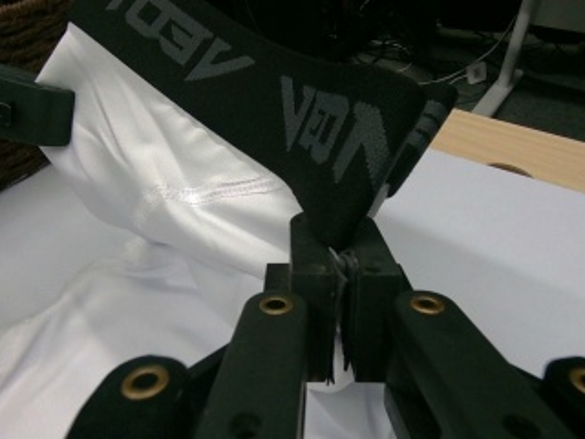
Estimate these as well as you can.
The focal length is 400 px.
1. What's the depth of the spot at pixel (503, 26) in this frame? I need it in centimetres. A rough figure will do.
roughly 165 centimetres
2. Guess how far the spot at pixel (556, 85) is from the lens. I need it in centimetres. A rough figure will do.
roughly 148 centimetres
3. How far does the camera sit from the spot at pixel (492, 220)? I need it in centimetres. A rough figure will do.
roughly 26 centimetres
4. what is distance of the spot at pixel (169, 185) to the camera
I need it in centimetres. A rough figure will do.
roughly 13 centimetres
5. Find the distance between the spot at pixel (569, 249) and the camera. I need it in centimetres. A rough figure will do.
roughly 24 centimetres
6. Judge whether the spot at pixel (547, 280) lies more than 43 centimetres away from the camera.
nope
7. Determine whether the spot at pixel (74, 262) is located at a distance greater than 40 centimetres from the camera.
nope
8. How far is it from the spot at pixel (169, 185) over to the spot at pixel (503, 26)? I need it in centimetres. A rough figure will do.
roughly 195 centimetres
